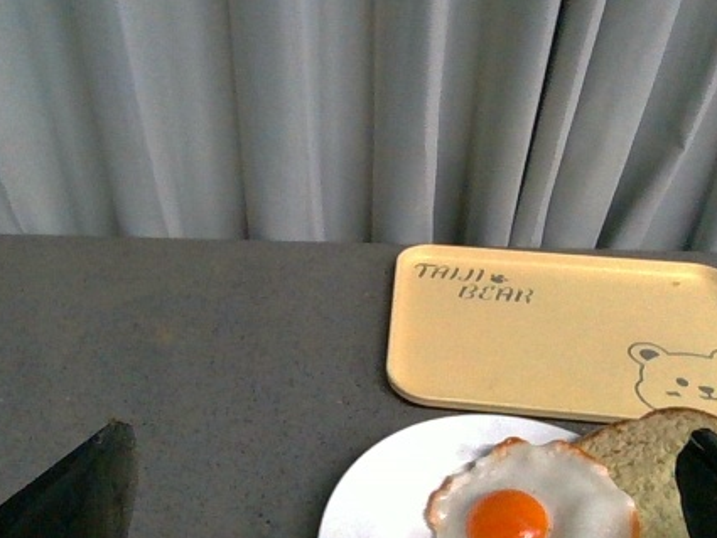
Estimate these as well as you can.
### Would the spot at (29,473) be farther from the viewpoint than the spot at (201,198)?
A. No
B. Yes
A

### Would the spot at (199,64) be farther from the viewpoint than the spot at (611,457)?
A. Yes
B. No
A

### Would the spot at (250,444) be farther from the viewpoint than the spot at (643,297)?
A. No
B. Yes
A

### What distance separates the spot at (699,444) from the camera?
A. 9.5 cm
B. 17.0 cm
A

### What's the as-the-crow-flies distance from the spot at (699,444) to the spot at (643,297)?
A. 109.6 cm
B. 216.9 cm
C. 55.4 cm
C

